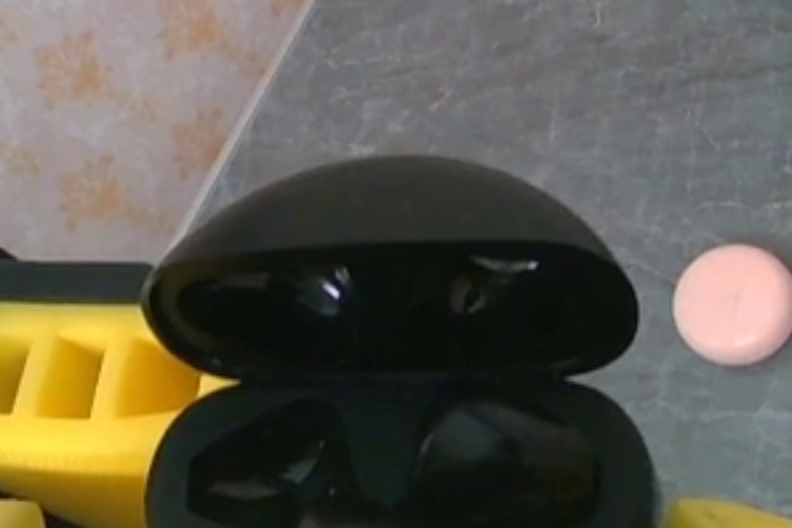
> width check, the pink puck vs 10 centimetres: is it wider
No.
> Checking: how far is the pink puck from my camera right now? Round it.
41 centimetres.
